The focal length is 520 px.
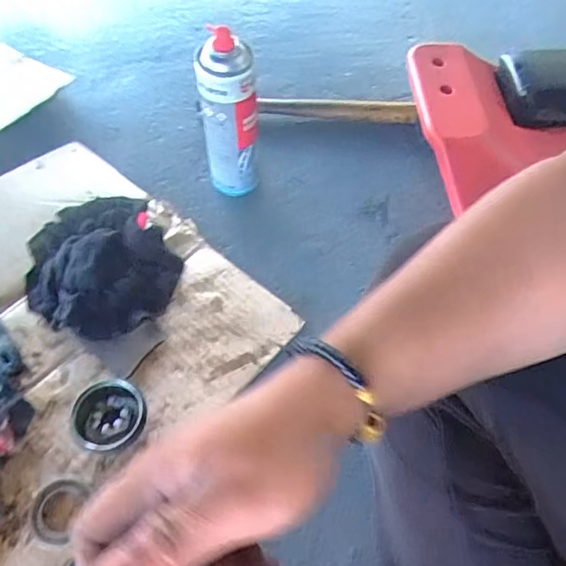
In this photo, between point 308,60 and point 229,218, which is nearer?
point 229,218

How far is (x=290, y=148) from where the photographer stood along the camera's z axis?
725 millimetres

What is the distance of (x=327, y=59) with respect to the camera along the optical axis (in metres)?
0.83

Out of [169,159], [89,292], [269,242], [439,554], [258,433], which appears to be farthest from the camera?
[169,159]

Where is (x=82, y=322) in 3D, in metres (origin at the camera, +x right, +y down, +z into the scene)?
(-0.223, 0.044, 0.581)

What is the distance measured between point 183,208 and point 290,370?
47.6 cm

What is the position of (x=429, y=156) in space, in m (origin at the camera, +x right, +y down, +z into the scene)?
(0.204, -0.177, 0.728)

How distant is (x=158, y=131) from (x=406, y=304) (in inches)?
24.13

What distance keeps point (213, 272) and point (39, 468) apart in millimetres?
277

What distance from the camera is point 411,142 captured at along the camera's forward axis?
0.74 meters

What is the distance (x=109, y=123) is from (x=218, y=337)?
394 mm

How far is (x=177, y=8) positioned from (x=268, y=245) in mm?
503

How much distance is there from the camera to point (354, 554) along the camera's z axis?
0.48 meters

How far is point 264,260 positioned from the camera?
64.9 centimetres

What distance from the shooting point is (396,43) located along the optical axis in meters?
0.86

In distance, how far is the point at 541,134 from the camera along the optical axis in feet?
2.24

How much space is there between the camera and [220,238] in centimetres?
66.6

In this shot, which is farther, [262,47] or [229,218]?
[262,47]

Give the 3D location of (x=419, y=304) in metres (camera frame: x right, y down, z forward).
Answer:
(0.068, 0.011, 0.261)

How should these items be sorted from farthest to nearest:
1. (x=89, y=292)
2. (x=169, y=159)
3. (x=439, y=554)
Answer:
(x=169, y=159) > (x=89, y=292) > (x=439, y=554)

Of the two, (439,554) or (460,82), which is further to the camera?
(460,82)

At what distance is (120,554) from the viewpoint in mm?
195

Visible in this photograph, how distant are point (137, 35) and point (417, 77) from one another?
480mm
